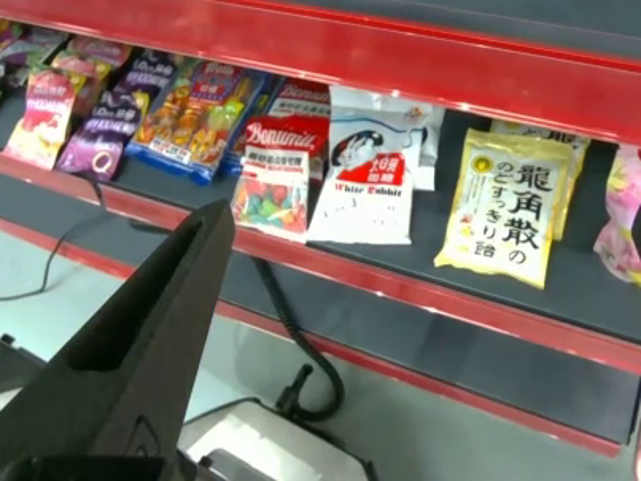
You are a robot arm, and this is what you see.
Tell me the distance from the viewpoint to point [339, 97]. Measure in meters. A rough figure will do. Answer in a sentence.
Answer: Point [339, 97] has a depth from the camera of 0.71 meters.
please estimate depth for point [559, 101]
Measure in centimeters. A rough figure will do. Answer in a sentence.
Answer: The distance from the camera to point [559, 101] is 23 centimeters.
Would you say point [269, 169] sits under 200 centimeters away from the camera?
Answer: Yes.
